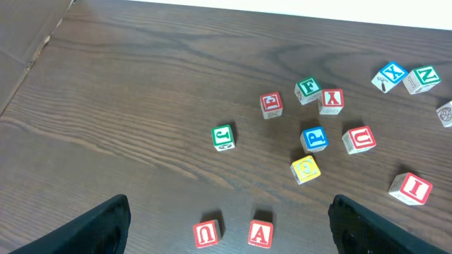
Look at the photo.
Input: Would swinging the camera right bring the cube at 410,189 closer to the middle of the image?
Output: Yes
Input: Reading across the image the way English is read, which one comes earlier, the picture block at 270,99 or the cube at 410,189?
Output: The picture block
Input: Cropping in from just one edge, from which edge, top or bottom, would the picture block at 270,99 survive longer than the cube at 410,189?
Output: Bottom
